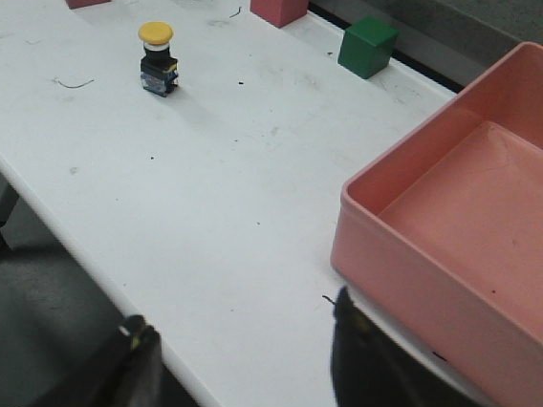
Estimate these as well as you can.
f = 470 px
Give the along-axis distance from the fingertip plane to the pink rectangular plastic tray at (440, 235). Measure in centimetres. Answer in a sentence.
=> Looking down the gripper's axis, the fingertips are behind the pink rectangular plastic tray at (440, 235) by 32.4 cm.
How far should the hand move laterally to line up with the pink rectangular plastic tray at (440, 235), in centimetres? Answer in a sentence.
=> Centering the tool tip on the pink rectangular plastic tray at (440, 235) calls for a sideways translation of 19.2 cm to the right.
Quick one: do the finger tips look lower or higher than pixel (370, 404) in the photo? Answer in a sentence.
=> The finger tips are higher in the photo.
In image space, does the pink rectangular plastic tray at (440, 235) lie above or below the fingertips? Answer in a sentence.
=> The pink rectangular plastic tray at (440, 235) appears above the fingertips in the frame.
